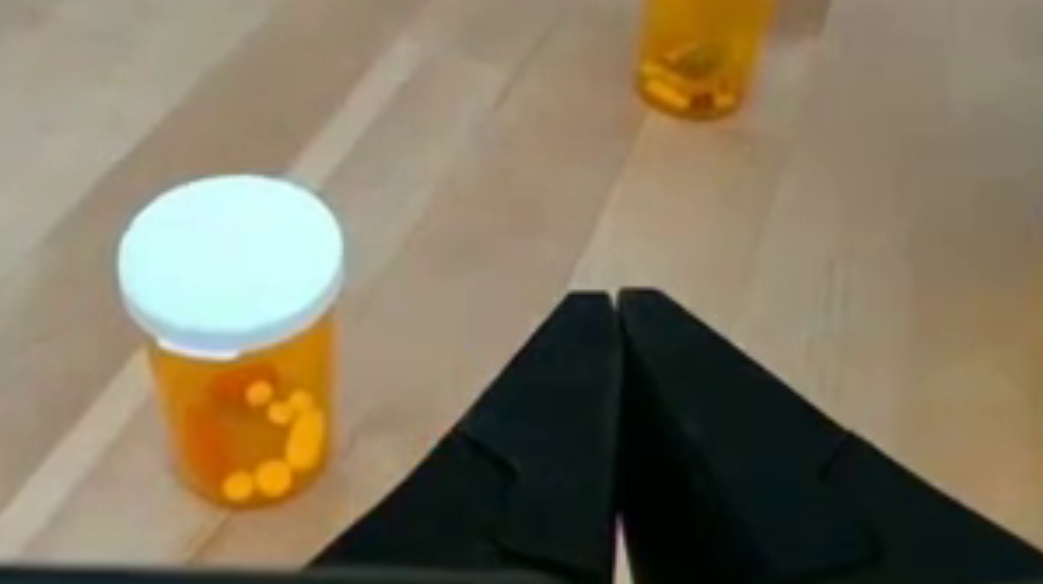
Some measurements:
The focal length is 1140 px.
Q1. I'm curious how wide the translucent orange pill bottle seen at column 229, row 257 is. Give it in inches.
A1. 1.5

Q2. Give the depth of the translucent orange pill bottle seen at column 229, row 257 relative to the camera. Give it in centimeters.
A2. 24.0

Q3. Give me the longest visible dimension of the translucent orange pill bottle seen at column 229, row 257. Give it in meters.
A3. 0.076

